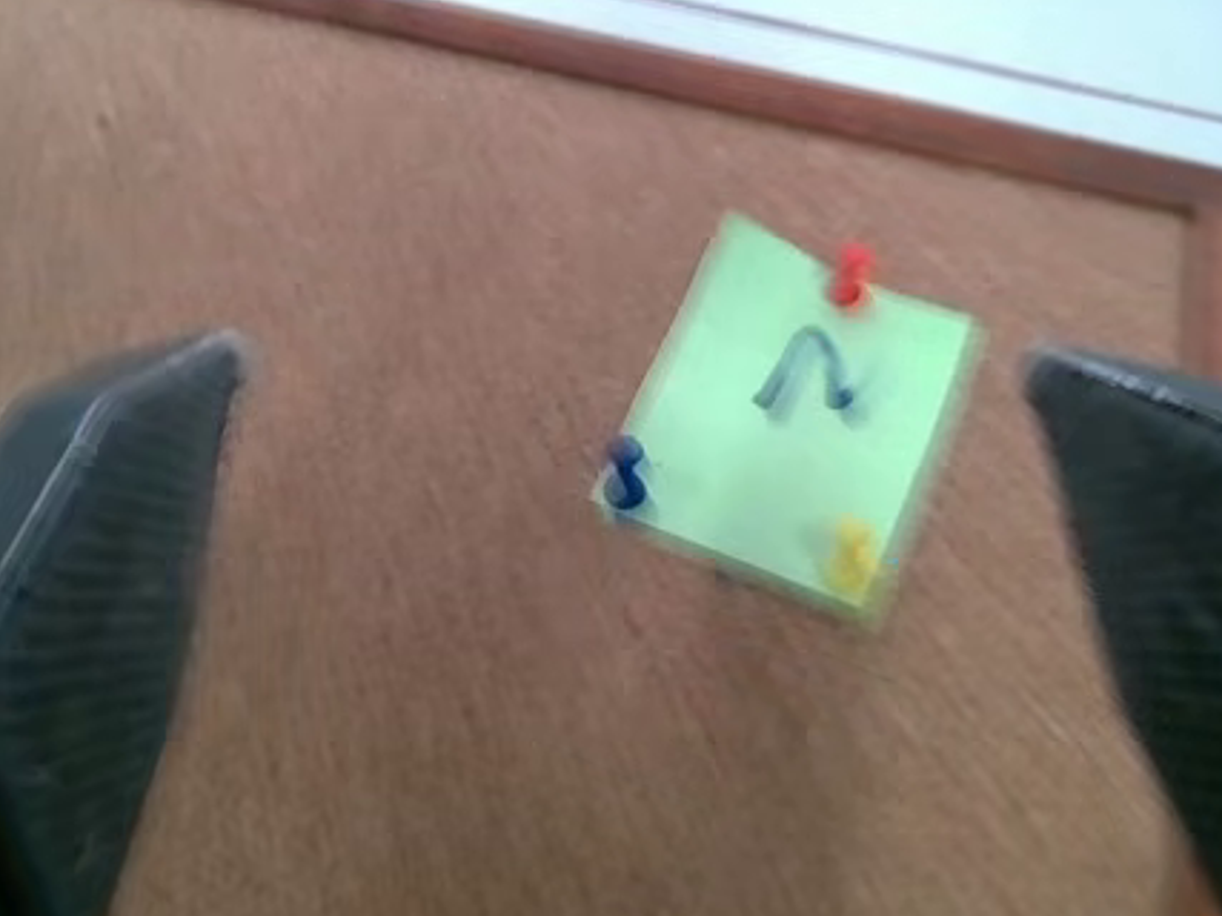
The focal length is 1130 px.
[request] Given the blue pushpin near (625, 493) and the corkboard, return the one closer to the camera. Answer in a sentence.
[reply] The corkboard is the nearer one.
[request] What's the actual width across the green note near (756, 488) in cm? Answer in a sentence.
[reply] I'd say 5.4 cm.
